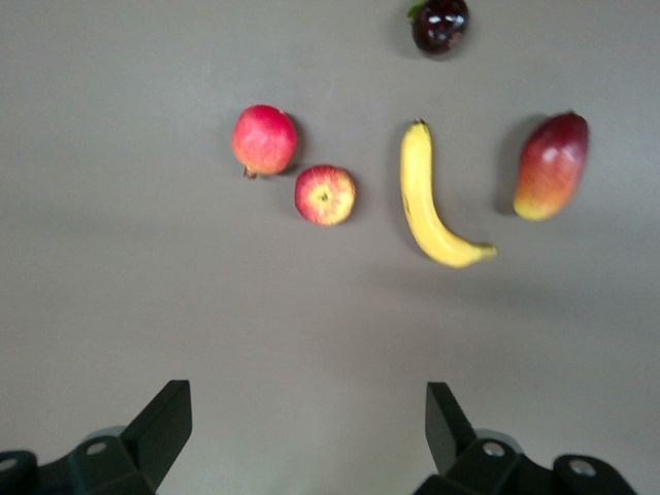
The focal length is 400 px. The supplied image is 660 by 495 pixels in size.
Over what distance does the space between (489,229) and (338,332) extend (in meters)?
0.248

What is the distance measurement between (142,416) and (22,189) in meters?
0.615

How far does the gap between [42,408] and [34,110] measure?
48.3 centimetres

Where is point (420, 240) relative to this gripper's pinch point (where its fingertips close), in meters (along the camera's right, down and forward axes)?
(0.117, -0.076, 0.327)

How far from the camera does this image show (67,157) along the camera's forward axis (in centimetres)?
55.4

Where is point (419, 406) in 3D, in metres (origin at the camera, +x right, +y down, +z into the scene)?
(0.126, 0.228, 0.585)

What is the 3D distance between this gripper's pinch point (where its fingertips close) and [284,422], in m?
0.504

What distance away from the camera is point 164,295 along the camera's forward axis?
1.936 ft

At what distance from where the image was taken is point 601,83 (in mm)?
455

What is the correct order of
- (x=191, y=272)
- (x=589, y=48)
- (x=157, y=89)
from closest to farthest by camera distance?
(x=589, y=48) → (x=157, y=89) → (x=191, y=272)

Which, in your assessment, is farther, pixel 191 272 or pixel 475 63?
pixel 191 272

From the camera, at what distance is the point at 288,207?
1.759 feet

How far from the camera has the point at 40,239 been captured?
591 mm

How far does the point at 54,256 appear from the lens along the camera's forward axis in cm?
59.5

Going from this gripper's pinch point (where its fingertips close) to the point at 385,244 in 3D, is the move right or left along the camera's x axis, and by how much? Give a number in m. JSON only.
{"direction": "right", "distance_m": 0.079}

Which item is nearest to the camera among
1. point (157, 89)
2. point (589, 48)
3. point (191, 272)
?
point (589, 48)

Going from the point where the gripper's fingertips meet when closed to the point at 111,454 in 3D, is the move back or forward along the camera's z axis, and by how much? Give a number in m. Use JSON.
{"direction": "back", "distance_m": 0.063}

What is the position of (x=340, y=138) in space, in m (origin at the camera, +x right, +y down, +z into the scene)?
(0.009, -0.143, 0.506)

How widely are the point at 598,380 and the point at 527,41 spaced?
44.8 cm

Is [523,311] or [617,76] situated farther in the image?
[523,311]

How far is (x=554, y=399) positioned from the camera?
55.7cm

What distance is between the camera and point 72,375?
25.44 inches

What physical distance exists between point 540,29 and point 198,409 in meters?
0.702

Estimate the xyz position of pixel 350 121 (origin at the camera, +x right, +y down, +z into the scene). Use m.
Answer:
(0.021, -0.164, 0.500)

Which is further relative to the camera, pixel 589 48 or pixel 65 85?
pixel 65 85

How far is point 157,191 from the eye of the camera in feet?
1.809

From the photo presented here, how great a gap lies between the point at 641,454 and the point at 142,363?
2.447 feet
